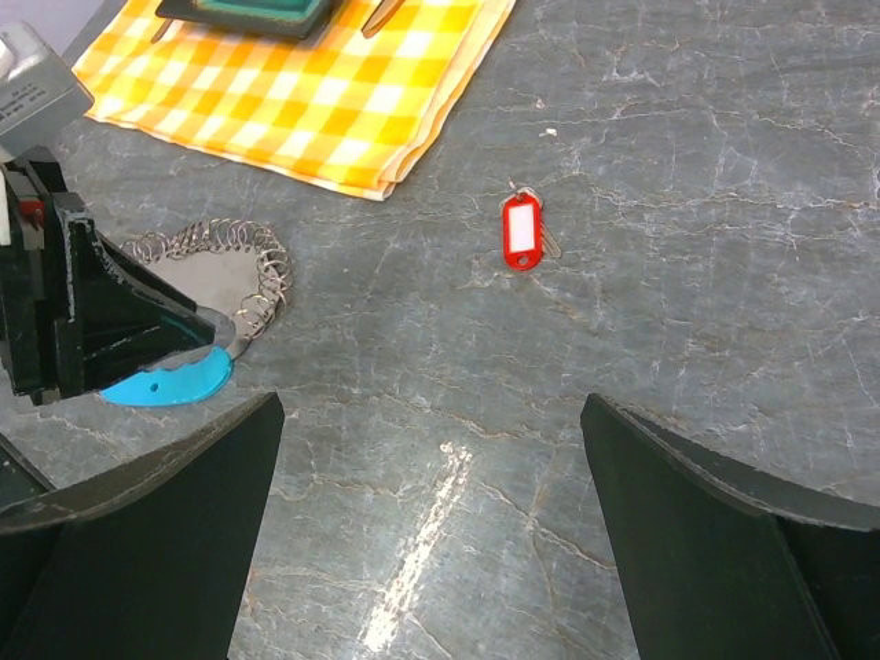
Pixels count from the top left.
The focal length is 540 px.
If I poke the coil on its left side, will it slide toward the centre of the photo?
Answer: yes
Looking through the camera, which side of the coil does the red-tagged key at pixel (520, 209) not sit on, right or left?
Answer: left
